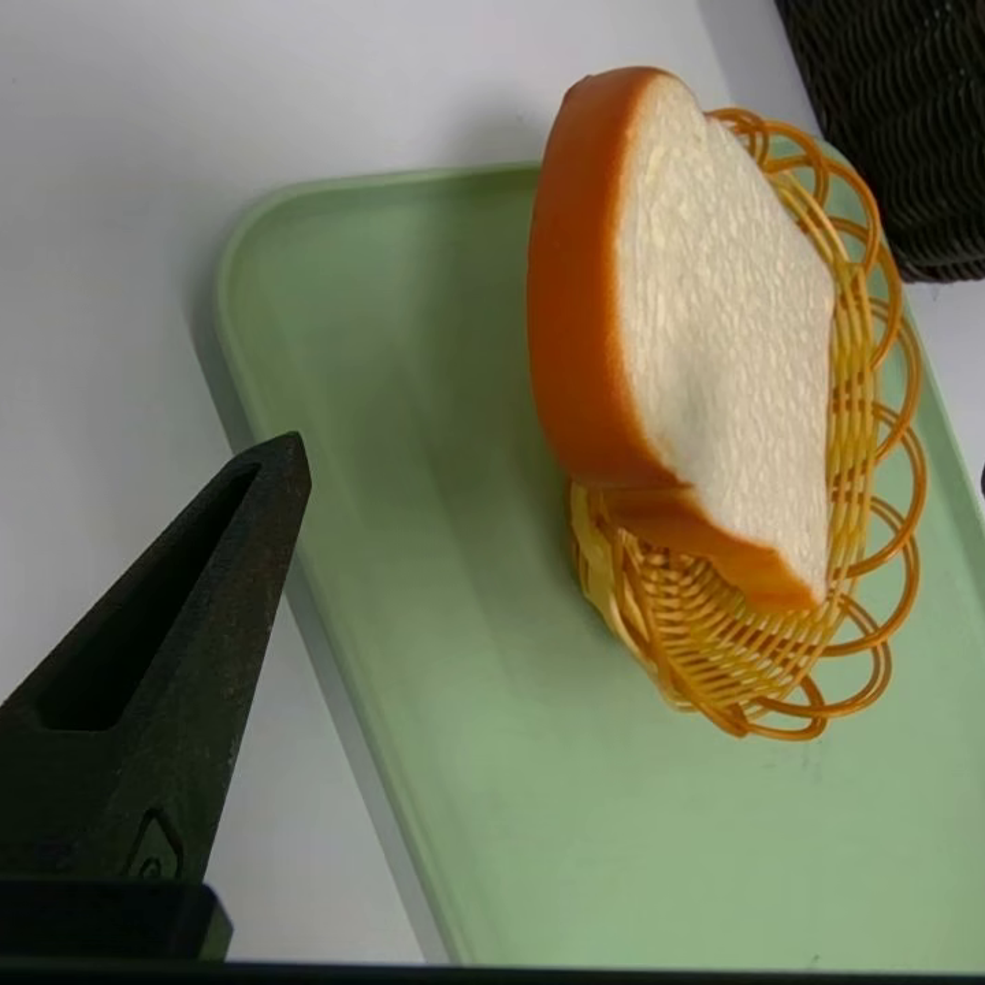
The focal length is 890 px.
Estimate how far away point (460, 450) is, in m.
0.249
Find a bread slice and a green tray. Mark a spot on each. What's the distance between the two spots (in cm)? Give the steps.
Bread slice: at (677, 271), depth ≈ 19.1 cm
Green tray: at (629, 839), depth ≈ 25.8 cm
Difference across the image ≈ 14.8 cm
Depth difference = 25.8 - 19.1 = 6.7 cm
Total distance = sqrt(difference across the image^2 + depth difference^2) = sqrt(14.8^2 + 6.7^2) = 16.2 cm
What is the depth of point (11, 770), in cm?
6.7
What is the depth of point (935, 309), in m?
0.394
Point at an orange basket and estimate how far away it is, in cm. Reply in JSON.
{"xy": [727, 658], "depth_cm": 25.7}
